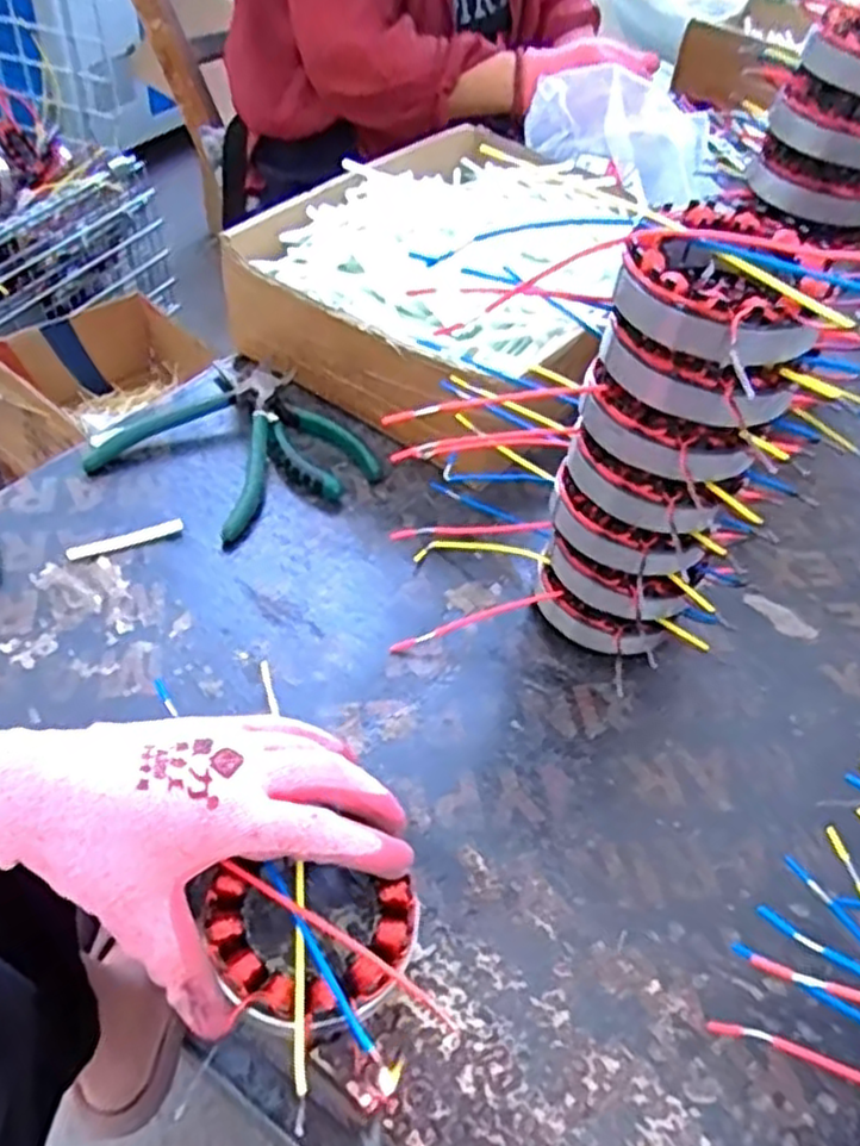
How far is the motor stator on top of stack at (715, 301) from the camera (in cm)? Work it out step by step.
Opposite edges: (615, 313), (812, 314)
Physical size: about 8.1 cm
Apparent size = sqrt((812 - 615)^2 + (314 - 313)^2) = 197 px
Focal length: about 840 px
Distance from the camera = focal length * physical size / apparent size = 840 * 8.1 / 197 = 34.5 cm
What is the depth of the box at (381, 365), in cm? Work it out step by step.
Opposite edges: (225, 301), (536, 161)
Physical size: about 26.3 cm
Apparent size = sqrt((536 - 225)^2 + (301 - 161)^2) = 341 px
Distance from the camera = focal length * physical size / apparent size = 840 * 26.3 / 341 = 64.8 cm
